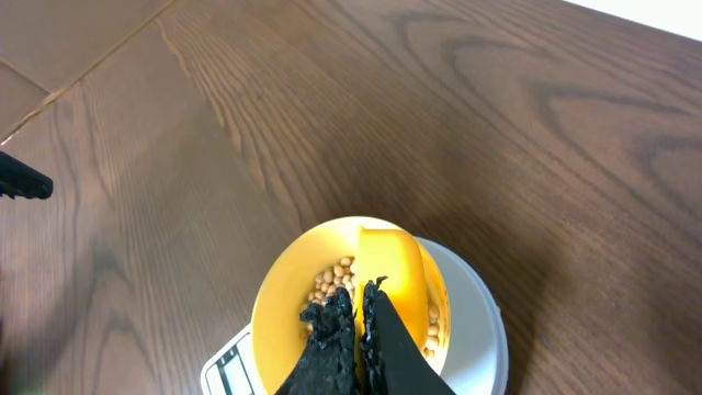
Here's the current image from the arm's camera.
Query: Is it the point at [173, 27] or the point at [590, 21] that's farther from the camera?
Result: The point at [173, 27] lies farther out.
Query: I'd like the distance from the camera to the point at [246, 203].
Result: Close to 0.380 metres.
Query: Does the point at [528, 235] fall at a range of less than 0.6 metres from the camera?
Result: yes
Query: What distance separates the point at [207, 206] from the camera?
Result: The point at [207, 206] sits about 0.400 metres away.
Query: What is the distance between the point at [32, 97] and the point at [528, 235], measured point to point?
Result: approx 0.906 metres
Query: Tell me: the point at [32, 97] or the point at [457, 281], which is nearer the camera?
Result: The point at [457, 281] is nearer.
